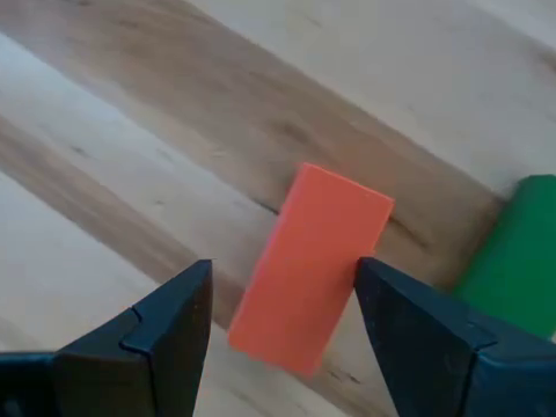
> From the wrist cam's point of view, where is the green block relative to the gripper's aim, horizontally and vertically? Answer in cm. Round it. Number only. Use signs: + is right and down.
+7, +0
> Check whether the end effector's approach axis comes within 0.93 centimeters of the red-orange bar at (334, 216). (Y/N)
N
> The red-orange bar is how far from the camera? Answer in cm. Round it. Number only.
11
